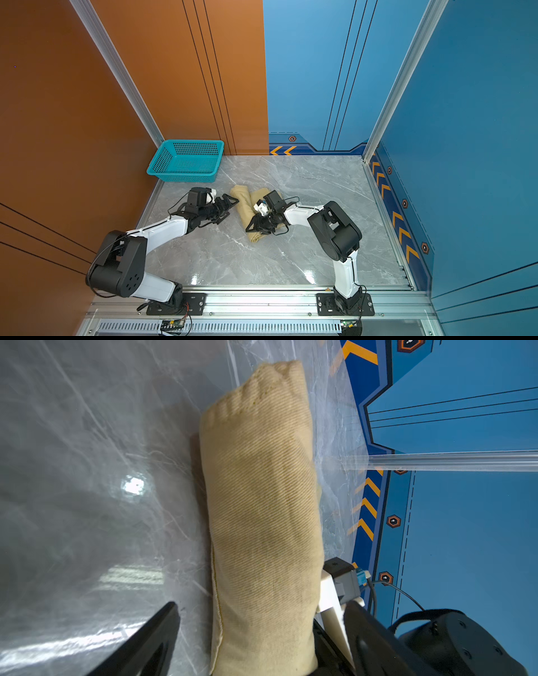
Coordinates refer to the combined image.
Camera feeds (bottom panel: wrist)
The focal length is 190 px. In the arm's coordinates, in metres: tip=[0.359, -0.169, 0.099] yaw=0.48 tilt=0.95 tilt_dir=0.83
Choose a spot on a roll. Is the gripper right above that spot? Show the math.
Roll: at (262, 500)
Spot straight below the gripper: (177, 563)
Gap right in the picture ≈ 0.021 m
Gap up in the picture ≈ 0.049 m
Picture right, in the arm's axes = (cos(yaw), sin(yaw)) = (cos(0.48), sin(0.48)) = (0.887, 0.462)
Picture up, in the arm's axes = (-sin(yaw), cos(yaw)) = (-0.462, 0.887)
Move = gap right × picture right + gap up × picture up = 0.021 × (0.887, 0.462) + 0.049 × (-0.462, 0.887) = (-0.004, 0.053) m
Target = tip + move = (0.359, -0.169) + (-0.004, 0.053) = (0.355, -0.116) m
Distance to move = √((-0.004)² + 0.053²) = 0.053 m
Lined up (within 0.02 m)? 0.053 ≥ 0.02, so no
